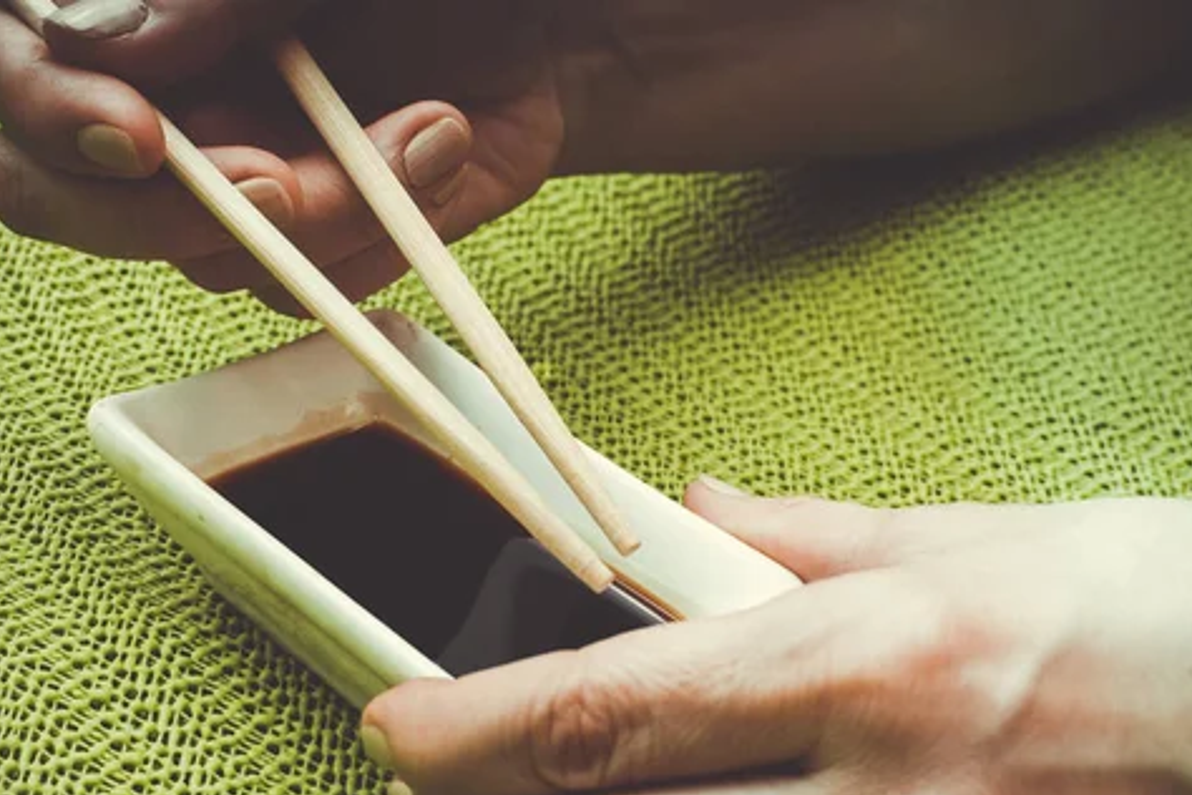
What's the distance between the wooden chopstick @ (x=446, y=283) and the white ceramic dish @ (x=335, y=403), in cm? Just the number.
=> 3.0
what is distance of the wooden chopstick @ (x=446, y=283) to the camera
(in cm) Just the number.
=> 33.0
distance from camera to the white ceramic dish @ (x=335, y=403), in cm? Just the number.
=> 34.2
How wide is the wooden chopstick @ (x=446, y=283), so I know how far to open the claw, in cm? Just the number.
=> 0.5
